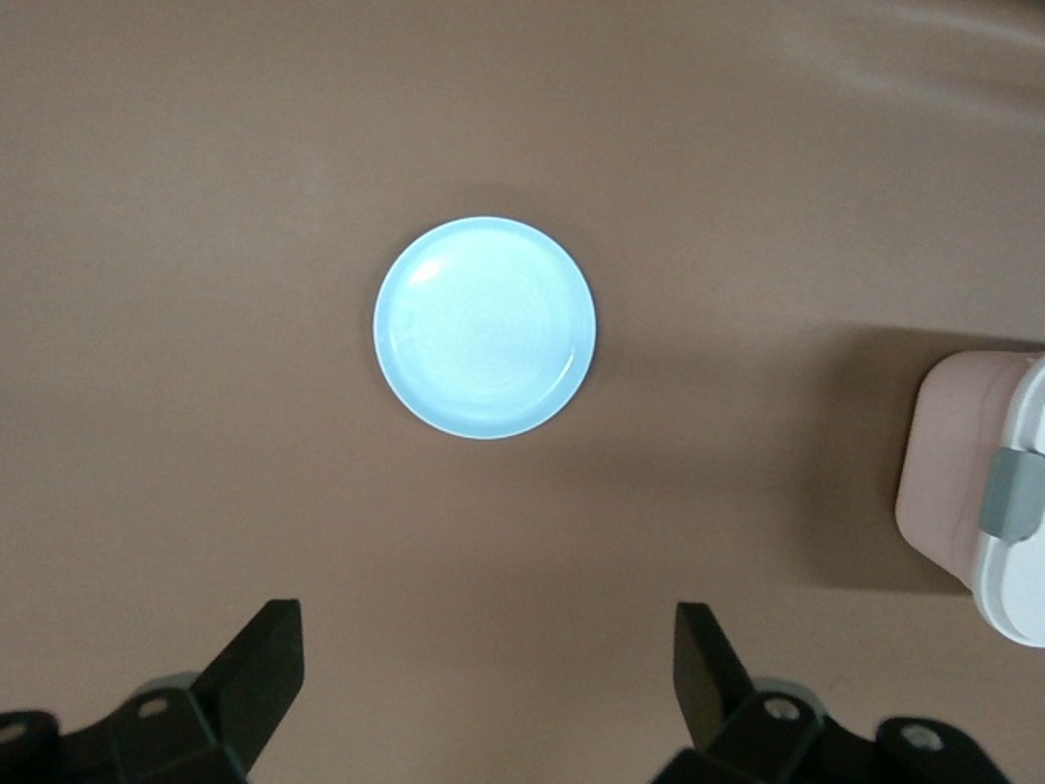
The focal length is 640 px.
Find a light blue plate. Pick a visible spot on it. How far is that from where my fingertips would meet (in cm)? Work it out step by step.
Where the fingertips would meet: at (488, 638), depth ≈ 16.4 cm
Light blue plate: at (484, 317), depth ≈ 54.1 cm
Ahead = object depth - fingertip depth = 54.1 - 16.4 = 37.7 cm
Right of the fingertips ≈ -2.7 cm
Down from the fingertips ≈ -13.2 cm
Total distance = sqrt(ahead^2 + right^2 + down^2) = sqrt(37.7^2 + (-2.7)^2 + (-13.2)^2) = 40.0 cm
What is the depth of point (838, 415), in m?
0.590
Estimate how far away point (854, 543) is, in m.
0.614
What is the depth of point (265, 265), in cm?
52.5
